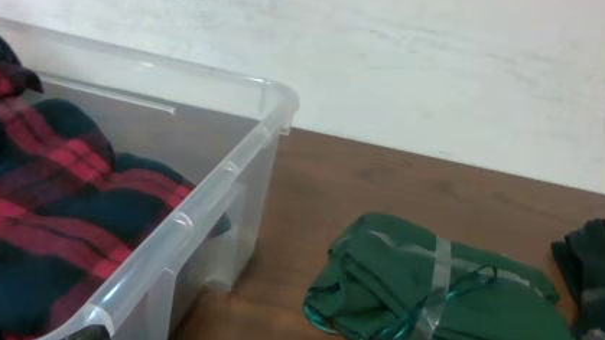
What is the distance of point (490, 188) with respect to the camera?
0.558 metres

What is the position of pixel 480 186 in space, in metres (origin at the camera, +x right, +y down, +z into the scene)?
(0.219, 0.020, 0.558)

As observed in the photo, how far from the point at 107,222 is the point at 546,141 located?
52.7 centimetres

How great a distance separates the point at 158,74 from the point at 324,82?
0.893 ft

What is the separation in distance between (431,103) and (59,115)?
1.370 feet

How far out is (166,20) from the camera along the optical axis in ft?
1.980

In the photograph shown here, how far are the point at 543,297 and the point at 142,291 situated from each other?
27.4 centimetres

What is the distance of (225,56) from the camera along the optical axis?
1.998 feet

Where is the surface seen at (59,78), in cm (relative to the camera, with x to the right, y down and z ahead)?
(-18.8, -7.1, 38.6)

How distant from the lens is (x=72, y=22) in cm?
62.8

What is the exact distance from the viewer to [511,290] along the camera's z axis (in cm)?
31.3

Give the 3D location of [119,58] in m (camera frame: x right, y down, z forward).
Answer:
(-0.136, -0.083, 0.368)

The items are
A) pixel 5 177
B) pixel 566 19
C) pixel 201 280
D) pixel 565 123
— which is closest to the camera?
pixel 5 177

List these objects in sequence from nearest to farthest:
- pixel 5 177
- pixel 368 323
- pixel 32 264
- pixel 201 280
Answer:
pixel 32 264 → pixel 5 177 → pixel 368 323 → pixel 201 280

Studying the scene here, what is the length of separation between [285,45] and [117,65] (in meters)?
0.259

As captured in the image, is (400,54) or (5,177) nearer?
(5,177)

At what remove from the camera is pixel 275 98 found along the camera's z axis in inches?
13.38

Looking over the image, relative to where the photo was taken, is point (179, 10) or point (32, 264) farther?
point (179, 10)

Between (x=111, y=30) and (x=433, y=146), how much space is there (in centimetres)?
43.7

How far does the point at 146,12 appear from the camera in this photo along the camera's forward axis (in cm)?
60.3

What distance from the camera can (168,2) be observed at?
1.944 feet

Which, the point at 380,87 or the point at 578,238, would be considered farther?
the point at 380,87

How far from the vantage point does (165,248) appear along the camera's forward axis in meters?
0.181
